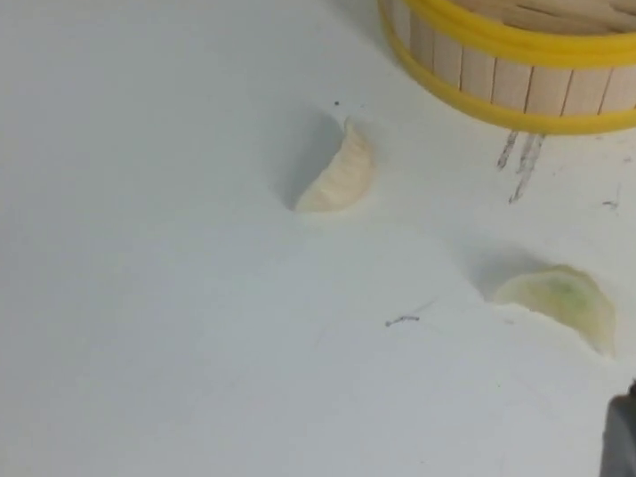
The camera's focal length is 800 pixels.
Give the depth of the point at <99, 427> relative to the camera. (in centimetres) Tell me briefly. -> From where the picture was taken, the point at <99, 427> is about 39.1 centimetres away.
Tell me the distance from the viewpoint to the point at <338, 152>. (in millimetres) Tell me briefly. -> The point at <338, 152> has a depth from the camera of 422 millimetres.
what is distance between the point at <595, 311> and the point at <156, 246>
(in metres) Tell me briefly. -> Taking depth into account, the point at <595, 311> and the point at <156, 246> are 0.227 metres apart.
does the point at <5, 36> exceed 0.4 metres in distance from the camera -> yes
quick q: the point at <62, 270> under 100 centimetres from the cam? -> yes
